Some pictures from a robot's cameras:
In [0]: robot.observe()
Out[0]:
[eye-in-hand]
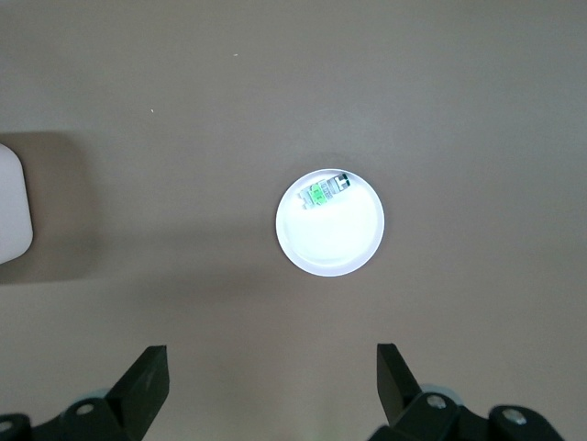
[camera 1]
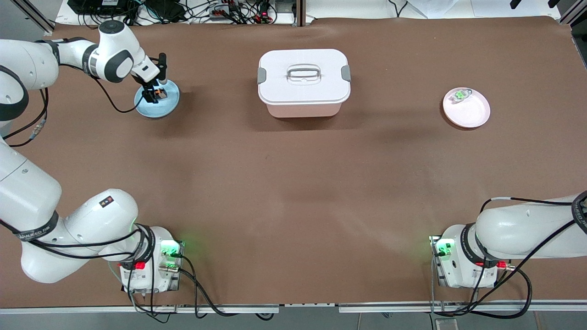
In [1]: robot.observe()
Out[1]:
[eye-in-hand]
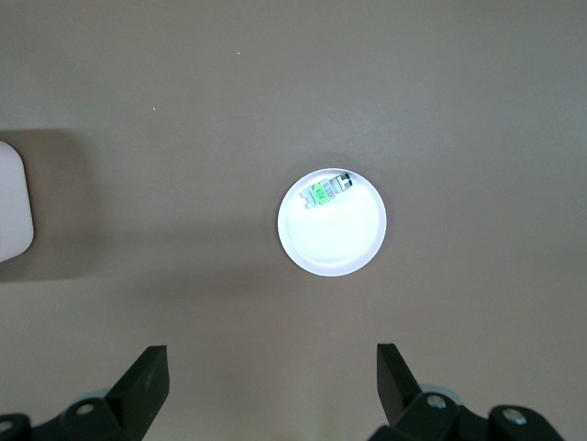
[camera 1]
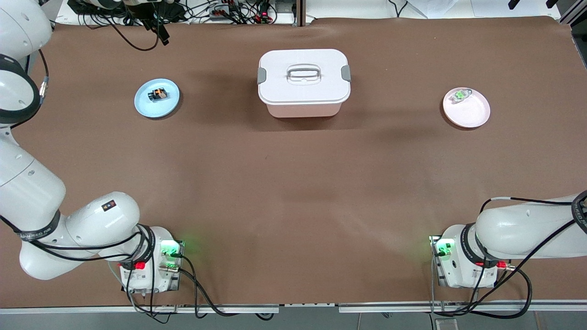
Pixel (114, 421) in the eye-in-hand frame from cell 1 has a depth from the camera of 9.9 cm.
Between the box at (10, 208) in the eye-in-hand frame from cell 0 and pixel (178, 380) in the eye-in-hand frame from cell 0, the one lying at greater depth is pixel (178, 380) in the eye-in-hand frame from cell 0.
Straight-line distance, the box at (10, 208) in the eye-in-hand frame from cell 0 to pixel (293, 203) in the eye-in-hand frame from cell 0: 44.6 cm.
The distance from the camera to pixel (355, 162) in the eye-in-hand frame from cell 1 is 60.7 cm.
